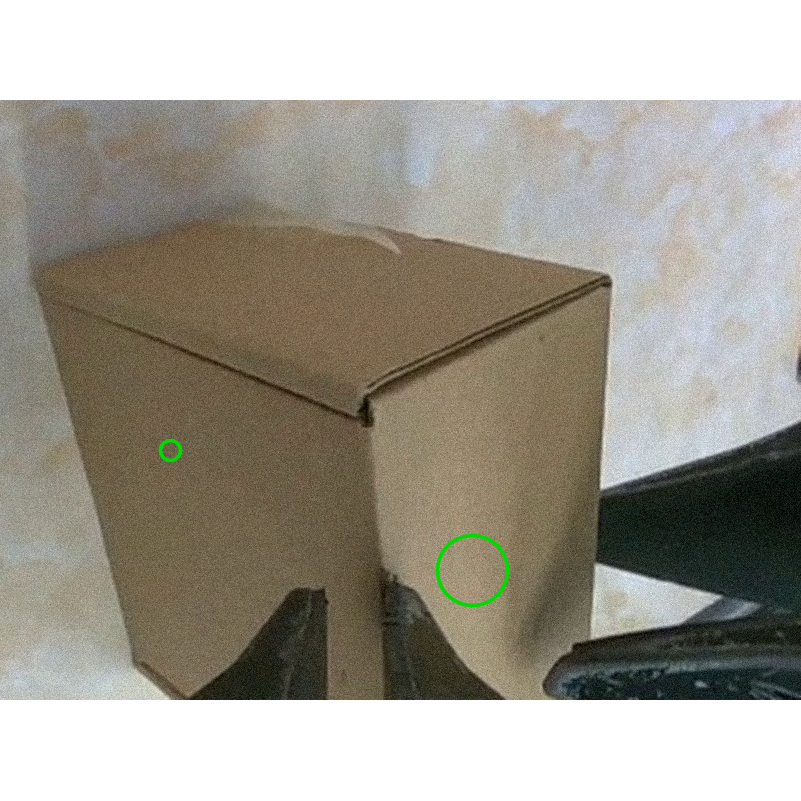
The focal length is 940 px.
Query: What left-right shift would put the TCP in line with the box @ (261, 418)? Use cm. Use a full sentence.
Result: I need to move sideways to line up with the box @ (261, 418), and the move is 1.4 cm to the left.
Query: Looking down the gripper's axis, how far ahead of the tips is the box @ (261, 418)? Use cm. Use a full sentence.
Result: The approach-axis offset between the TCP and the box @ (261, 418) is 2.3 cm.
